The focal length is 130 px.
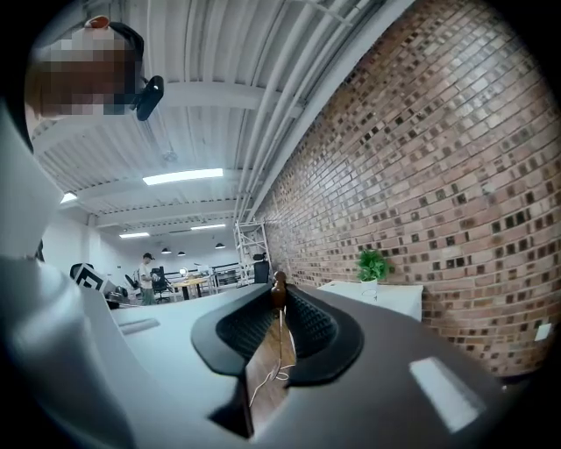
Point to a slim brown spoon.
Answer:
[279, 283]

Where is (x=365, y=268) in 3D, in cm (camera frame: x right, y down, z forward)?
(53.7, 30.6, 73.1)

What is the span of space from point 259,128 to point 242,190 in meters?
1.65

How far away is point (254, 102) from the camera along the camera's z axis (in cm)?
111.2

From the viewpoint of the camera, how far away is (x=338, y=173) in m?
1.04

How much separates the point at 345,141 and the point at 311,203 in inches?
28.01

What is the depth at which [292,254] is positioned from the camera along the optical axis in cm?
194.7

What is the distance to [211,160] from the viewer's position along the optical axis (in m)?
2.20

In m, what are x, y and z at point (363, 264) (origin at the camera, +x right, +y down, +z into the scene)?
(0.527, 0.282, 0.750)

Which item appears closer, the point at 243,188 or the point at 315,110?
the point at 315,110

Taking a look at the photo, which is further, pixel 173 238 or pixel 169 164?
pixel 173 238

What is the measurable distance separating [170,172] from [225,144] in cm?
98.5

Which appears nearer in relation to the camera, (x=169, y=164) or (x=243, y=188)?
(x=169, y=164)

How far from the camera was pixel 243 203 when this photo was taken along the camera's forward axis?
3396 millimetres

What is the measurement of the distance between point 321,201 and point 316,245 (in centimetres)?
48.6

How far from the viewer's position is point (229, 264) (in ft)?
15.05

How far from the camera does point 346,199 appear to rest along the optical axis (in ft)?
3.28

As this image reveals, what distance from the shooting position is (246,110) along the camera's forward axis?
1435 mm
